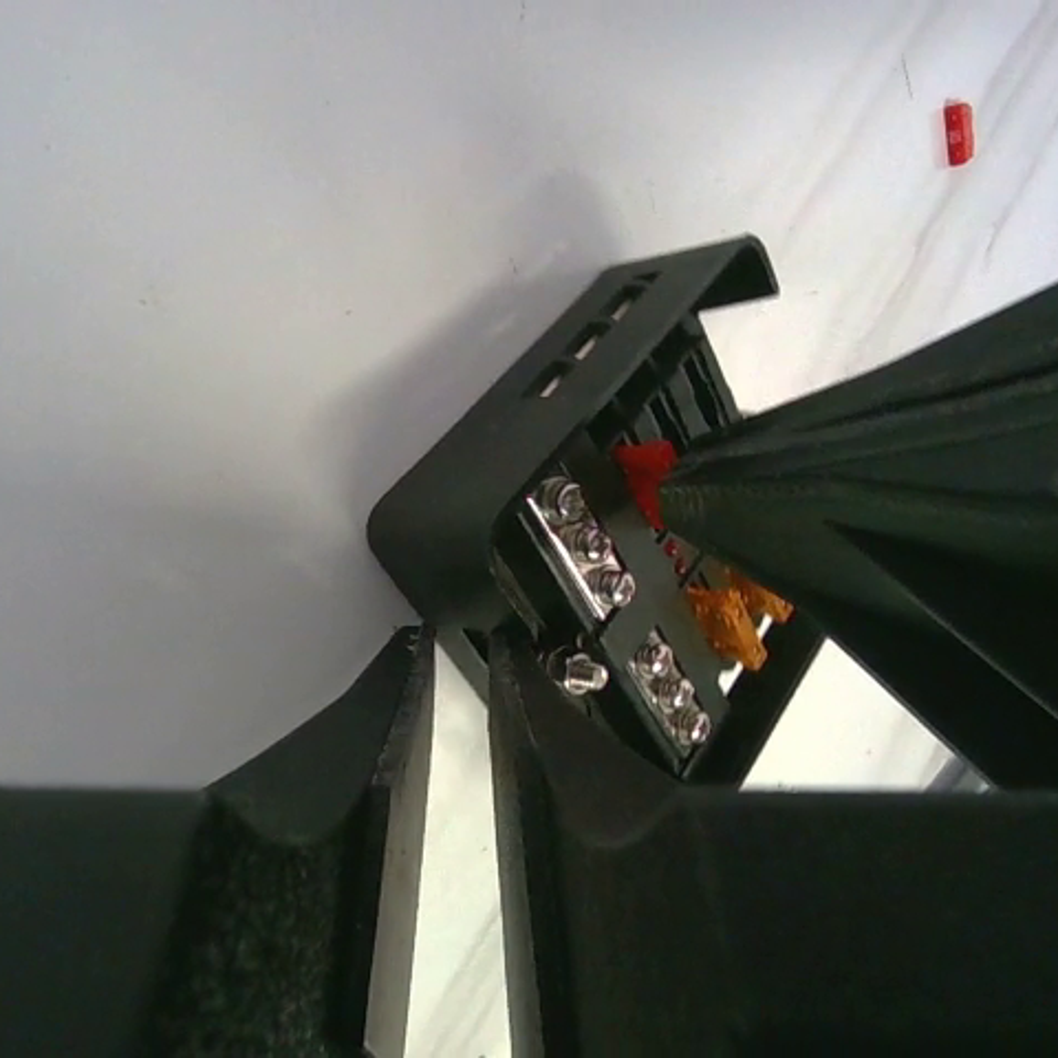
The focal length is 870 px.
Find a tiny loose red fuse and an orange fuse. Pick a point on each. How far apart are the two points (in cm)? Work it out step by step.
Tiny loose red fuse: at (957, 131), depth ≈ 27.5 cm
Orange fuse: at (726, 616), depth ≈ 16.3 cm
Offset across the image ≈ 18.2 cm
Depth offset = 27.5 - 16.3 = 11.2 cm
Distance = sqrt(offset across the image^2 + depth offset^2) = sqrt(18.2^2 + 11.2^2) = 21.4 cm
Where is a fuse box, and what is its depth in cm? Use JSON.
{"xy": [483, 474], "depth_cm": 13.6}
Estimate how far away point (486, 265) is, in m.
0.16
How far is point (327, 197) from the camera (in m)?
0.14
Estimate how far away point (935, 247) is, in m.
0.28
